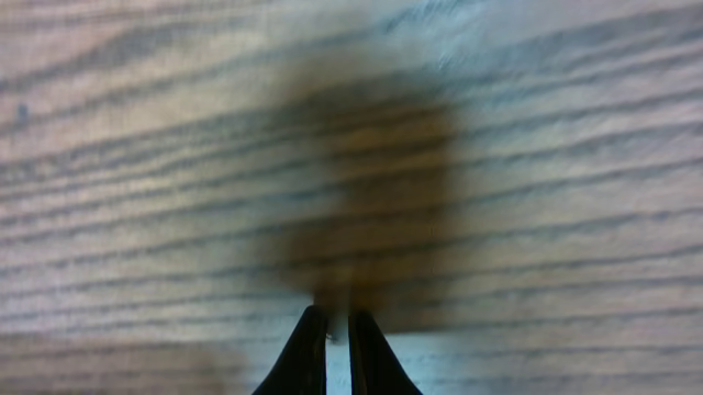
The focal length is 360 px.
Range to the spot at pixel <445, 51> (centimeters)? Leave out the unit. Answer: 8.4
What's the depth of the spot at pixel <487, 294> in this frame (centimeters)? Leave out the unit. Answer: 9.4
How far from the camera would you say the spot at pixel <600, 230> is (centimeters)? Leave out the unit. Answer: 8.8
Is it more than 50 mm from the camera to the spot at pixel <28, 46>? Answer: yep
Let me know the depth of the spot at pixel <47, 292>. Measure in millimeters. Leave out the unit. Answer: 109
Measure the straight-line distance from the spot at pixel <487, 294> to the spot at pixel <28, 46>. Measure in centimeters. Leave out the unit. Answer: 13.9
